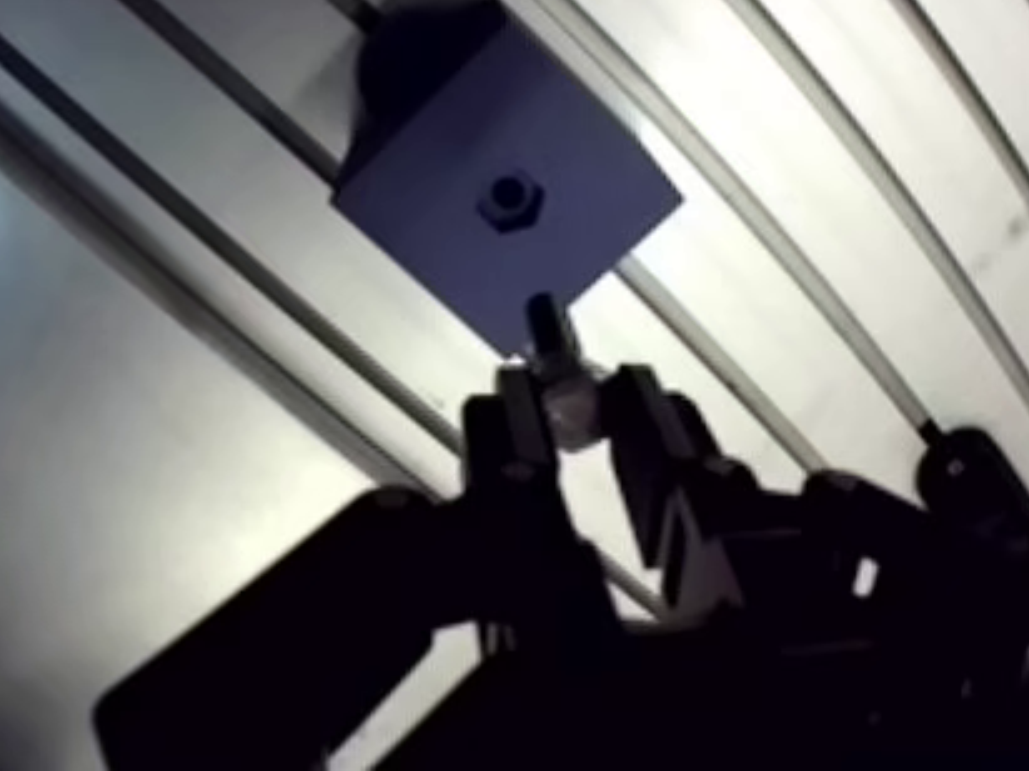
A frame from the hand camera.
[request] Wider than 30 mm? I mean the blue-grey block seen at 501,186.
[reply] yes
